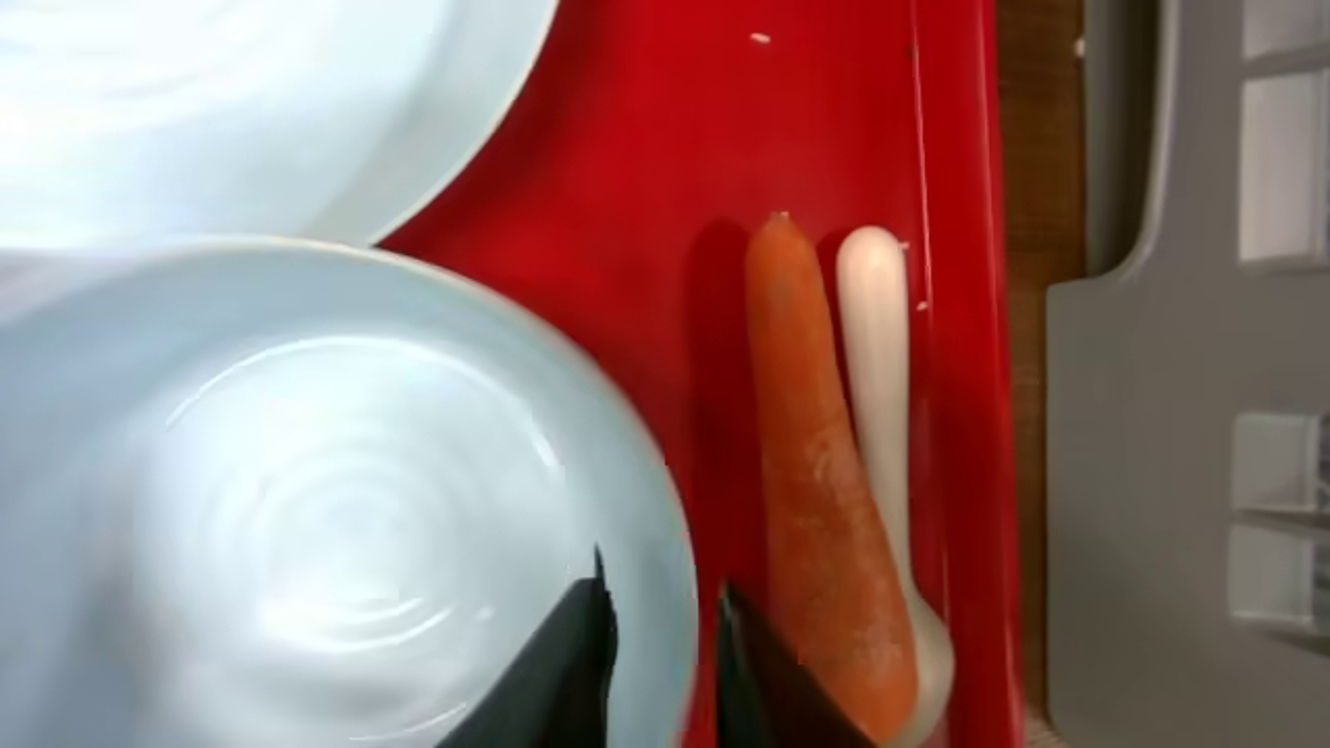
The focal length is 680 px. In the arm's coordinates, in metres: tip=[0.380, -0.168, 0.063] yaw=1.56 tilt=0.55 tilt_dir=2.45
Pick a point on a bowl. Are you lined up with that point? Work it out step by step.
Bowl: at (312, 499)
Where the gripper would land: (583, 536)
Offset right in the image ≈ -0.050 m
Offset up in the image ≈ 0.008 m
Image right, in the arm's axes = (cos(yaw), sin(yaw)) = (cos(1.56), sin(1.56)) = (0.011, 1.000)
Image up, in the arm's axes = (-sin(yaw), cos(yaw)) = (-1.000, 0.011)
Move = offset right · image right + offset up · image up = -0.050 · (0.011, 1.000) + 0.008 · (-1.000, 0.011) = (-0.009, -0.050) m
New position = tip + move = (0.380, -0.168) + (-0.009, -0.050) = (0.371, -0.218) m
Length of the move = √((-0.009)² + (-0.050)²) = 0.051 m
Lined up (within 0.02 m)? 0.051 ≥ 0.02, so no
